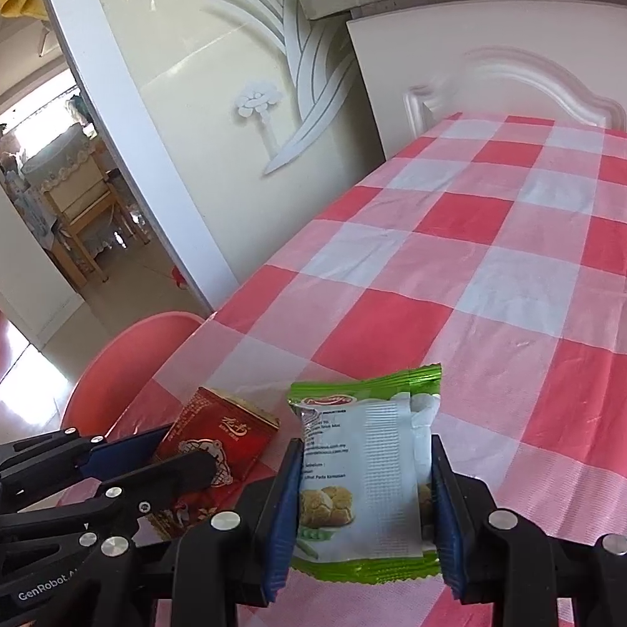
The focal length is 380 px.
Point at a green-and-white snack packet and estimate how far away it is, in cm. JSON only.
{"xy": [365, 505], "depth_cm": 9.6}
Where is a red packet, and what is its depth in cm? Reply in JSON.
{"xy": [216, 423], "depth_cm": 16.5}
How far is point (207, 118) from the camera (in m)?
0.38
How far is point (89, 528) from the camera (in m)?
0.10
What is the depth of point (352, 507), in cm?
9.6
